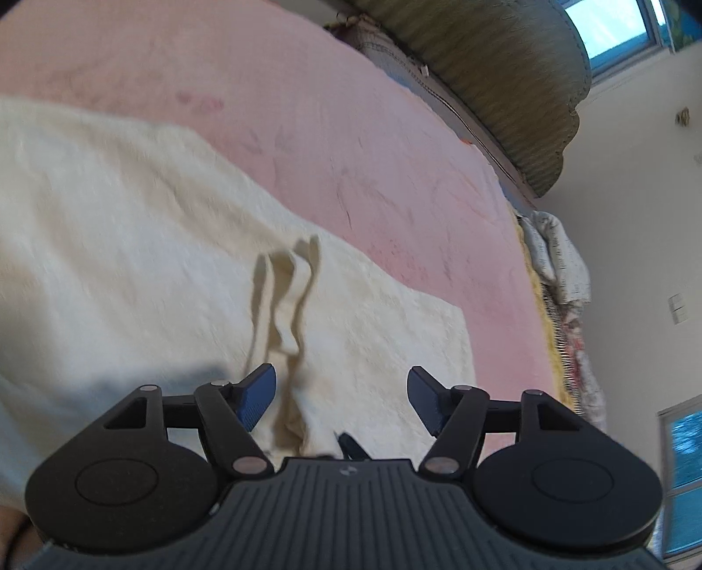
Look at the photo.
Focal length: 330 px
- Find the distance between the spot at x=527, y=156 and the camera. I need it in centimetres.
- About 170.6 cm
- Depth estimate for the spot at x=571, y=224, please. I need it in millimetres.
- About 1885 mm
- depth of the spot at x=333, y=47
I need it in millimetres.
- About 494 mm
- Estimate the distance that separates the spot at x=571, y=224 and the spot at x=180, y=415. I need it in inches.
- About 97.9 in
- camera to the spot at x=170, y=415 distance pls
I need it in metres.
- About 0.087 m
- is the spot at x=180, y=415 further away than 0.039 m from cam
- Yes
